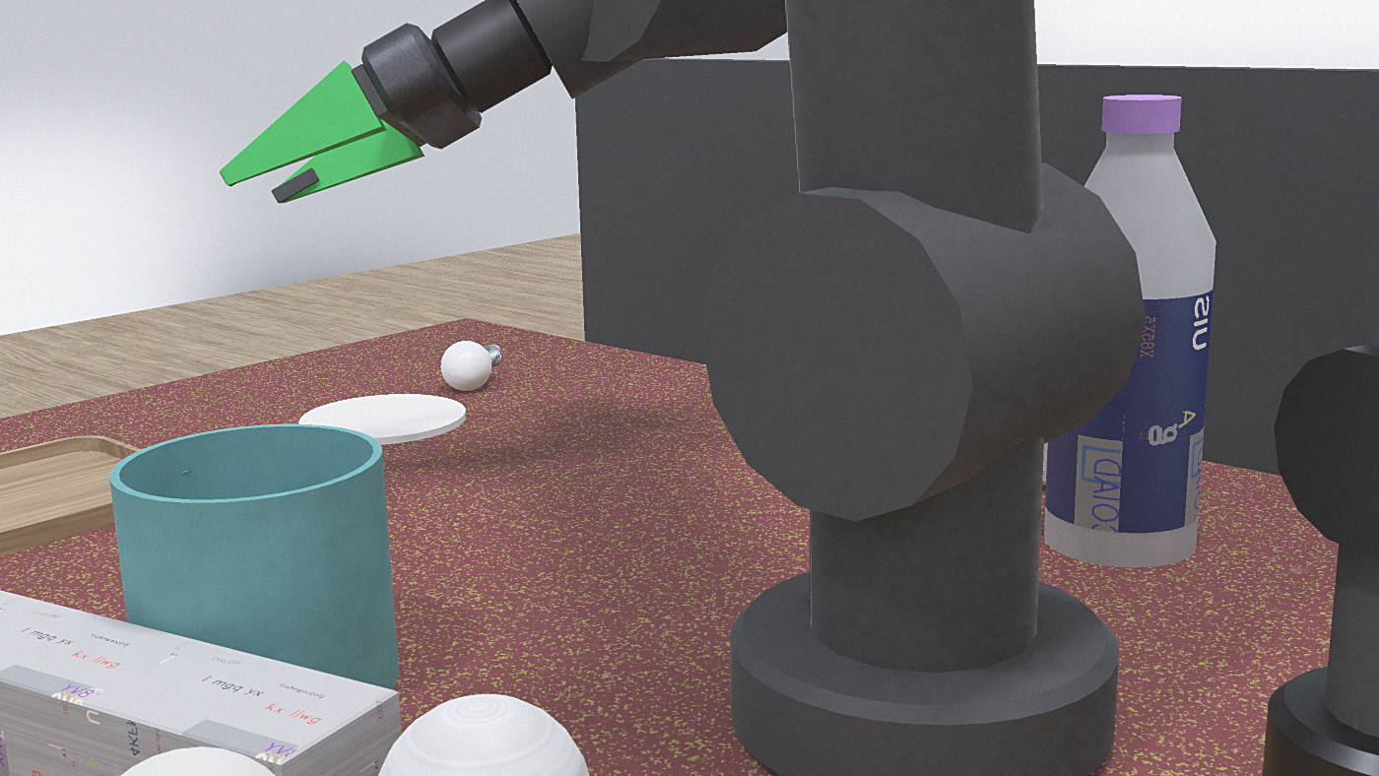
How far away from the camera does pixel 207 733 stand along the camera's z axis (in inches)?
16.32

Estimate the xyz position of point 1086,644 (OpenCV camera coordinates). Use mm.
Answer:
(123, 79, 468)

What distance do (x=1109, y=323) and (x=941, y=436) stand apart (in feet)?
0.264

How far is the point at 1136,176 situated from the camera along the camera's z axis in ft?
1.958

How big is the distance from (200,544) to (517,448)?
13.33 inches

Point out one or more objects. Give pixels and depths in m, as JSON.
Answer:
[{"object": "coaster", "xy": [391, 417], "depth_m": 0.858}, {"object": "bottle", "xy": [1157, 417], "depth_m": 0.607}]

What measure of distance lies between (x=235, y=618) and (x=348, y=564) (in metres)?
0.039

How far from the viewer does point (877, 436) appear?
41.9cm

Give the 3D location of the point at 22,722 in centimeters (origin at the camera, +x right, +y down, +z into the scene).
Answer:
(-19.8, 9.9, 45.0)

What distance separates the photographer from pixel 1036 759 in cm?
43.6

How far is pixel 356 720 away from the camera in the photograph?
0.423m

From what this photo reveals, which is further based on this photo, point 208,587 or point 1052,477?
point 1052,477

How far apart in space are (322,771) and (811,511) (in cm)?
16.5

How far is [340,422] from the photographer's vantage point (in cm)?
84.8

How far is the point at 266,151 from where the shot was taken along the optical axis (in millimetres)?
645

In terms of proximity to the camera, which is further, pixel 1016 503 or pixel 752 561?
pixel 752 561

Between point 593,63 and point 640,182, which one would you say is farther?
point 640,182

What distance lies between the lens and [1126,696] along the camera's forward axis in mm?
510
